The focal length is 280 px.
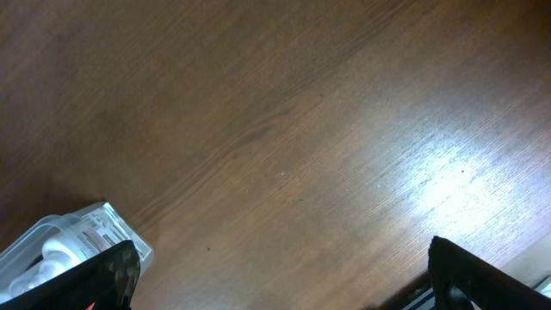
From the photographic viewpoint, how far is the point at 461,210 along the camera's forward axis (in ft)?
1.293

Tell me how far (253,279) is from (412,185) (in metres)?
0.266

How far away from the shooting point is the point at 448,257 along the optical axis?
78 millimetres

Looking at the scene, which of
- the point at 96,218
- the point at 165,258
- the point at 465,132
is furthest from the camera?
the point at 165,258

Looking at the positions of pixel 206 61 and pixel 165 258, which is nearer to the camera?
pixel 206 61

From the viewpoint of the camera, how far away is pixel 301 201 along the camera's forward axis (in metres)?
0.394

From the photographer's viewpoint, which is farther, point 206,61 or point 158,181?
point 158,181

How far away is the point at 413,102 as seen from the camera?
1.219 ft

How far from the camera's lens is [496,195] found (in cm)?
39.0

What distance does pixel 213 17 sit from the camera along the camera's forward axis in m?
0.357

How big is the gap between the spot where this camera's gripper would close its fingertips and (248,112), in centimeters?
29.7

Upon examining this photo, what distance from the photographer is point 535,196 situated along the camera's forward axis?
39.0 cm

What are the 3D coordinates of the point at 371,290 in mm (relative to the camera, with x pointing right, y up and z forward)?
(147, -204, 414)

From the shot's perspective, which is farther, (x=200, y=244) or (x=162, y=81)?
(x=200, y=244)

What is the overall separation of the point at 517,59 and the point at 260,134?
13.82 inches

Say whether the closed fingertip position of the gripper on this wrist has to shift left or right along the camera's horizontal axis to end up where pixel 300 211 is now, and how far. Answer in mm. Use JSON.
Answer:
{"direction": "right", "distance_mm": 40}

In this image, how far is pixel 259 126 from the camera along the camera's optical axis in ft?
1.240

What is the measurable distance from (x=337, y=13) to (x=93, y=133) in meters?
0.364

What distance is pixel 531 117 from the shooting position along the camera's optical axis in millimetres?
373

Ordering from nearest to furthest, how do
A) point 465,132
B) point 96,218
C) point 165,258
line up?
point 96,218
point 465,132
point 165,258

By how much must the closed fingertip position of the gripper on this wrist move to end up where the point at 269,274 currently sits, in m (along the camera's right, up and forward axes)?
(-0.004, -0.142, 0.316)

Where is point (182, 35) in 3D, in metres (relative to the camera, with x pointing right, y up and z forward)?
(-0.117, 0.154, 0.361)

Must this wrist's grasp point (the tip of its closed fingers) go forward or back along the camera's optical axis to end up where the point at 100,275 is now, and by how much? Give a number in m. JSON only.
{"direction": "back", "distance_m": 0.026}

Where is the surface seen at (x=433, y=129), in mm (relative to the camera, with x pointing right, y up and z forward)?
(218, 33, 377)

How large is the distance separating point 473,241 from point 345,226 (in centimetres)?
18.9

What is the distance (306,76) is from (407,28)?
5.64 inches

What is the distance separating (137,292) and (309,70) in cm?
33.2
